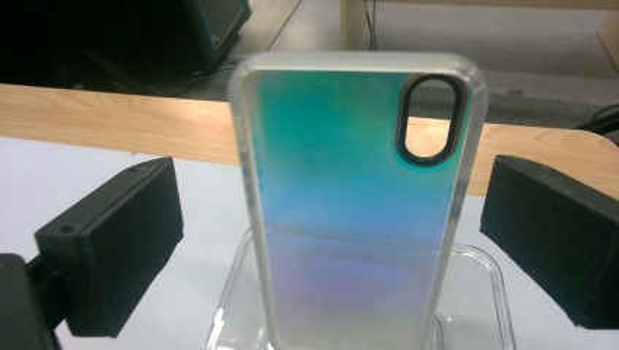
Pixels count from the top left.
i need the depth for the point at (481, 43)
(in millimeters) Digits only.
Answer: 1718
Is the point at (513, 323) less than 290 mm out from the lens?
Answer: Yes.
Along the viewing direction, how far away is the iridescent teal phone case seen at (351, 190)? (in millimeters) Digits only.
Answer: 107
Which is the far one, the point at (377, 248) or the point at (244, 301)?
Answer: point at (244, 301)
